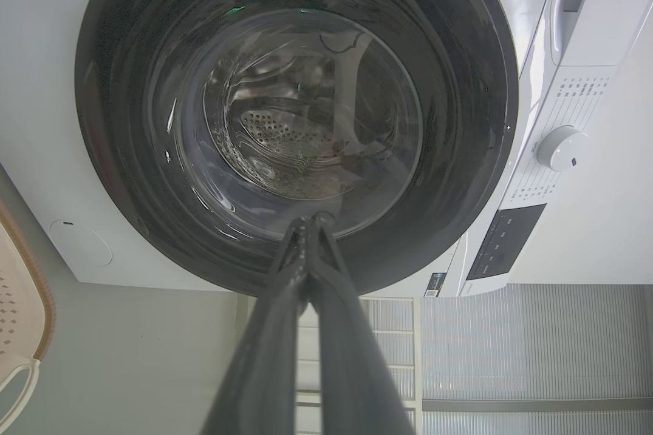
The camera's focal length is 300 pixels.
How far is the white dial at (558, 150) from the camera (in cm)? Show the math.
True size ≈ 5.7 cm
Opposite edges: (550, 169), (571, 126)
Size in the image = sqrt((571 - 550)^2 + (169 - 126)^2) = 48 px
Distance from the camera = focal length * true size / size in the image = 300 * 5.7 / 48 = 35.6 cm
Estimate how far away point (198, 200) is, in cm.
42.2
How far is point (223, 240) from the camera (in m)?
0.446
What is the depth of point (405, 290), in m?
0.536
